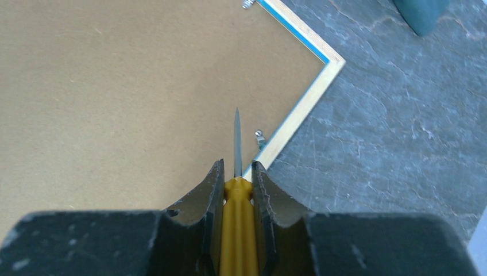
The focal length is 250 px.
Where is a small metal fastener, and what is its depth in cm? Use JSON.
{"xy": [259, 134], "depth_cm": 26.3}
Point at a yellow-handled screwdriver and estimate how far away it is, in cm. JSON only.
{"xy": [239, 264], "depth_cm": 8.5}
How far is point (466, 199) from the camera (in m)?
0.327
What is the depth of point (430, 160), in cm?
32.1
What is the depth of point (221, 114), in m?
0.256
